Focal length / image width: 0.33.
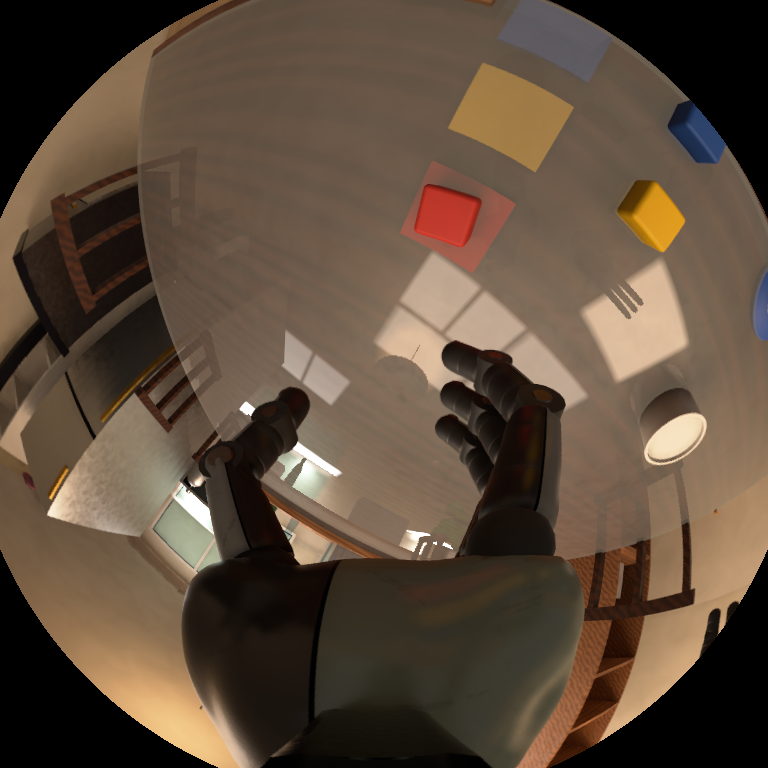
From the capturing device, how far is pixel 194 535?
9.424ft

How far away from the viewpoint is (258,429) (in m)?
0.097

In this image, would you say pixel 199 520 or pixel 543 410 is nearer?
pixel 543 410

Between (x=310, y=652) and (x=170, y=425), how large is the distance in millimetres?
1681

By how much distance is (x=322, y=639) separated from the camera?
18mm

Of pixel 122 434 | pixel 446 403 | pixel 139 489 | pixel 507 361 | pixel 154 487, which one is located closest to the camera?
pixel 507 361

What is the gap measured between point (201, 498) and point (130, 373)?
1657 mm

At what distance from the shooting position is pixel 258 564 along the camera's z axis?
0.037 m

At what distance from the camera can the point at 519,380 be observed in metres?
0.082

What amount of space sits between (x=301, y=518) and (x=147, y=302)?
7.440 ft

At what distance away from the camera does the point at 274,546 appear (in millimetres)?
57

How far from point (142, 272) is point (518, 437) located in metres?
2.329

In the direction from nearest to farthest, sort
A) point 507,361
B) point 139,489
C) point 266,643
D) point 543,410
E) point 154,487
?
point 266,643 → point 543,410 → point 507,361 → point 139,489 → point 154,487

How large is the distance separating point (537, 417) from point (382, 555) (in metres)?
2.451

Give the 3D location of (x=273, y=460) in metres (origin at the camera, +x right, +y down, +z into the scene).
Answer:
(-0.048, 0.033, 0.099)

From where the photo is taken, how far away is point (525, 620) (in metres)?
0.019

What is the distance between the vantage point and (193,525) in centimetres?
296.3

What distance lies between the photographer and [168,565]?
7.697ft

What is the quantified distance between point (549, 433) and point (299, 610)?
67 millimetres

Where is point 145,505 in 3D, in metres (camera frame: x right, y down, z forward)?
(-2.124, 1.082, 1.329)

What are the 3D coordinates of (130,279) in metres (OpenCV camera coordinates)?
(-1.881, -0.776, 1.066)

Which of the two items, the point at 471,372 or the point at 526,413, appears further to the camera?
the point at 471,372

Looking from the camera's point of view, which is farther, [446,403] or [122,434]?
[122,434]
